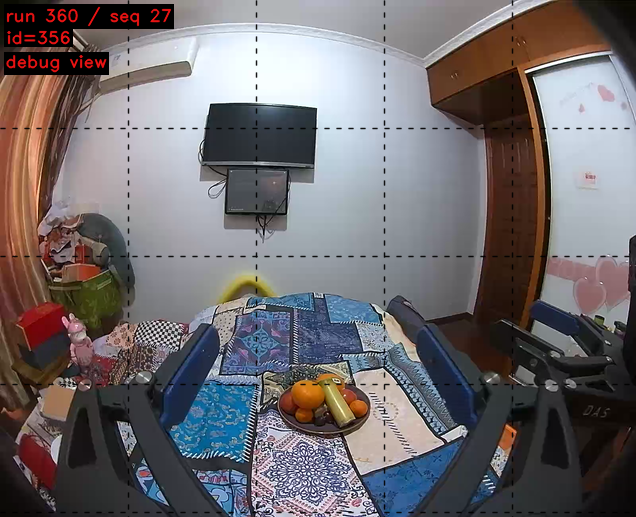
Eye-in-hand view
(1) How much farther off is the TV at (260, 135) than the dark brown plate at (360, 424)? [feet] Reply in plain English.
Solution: About 3.2 ft.
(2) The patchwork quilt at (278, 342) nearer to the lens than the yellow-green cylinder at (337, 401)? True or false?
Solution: False.
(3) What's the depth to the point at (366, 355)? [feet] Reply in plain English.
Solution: 2.2 ft, roughly.
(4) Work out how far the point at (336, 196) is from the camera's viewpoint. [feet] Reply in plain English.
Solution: Around 5.4 ft.
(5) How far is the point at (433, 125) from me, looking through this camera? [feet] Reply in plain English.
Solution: I'd say 5.7 ft.
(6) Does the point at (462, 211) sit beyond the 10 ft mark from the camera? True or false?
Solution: False.
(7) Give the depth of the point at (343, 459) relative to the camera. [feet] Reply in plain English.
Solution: It's 1.0 ft away.
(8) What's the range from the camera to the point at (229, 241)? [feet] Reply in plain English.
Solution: I'd say 5.0 ft.
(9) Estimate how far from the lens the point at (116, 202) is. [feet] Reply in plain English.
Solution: The point at (116, 202) sits about 4.1 ft away.
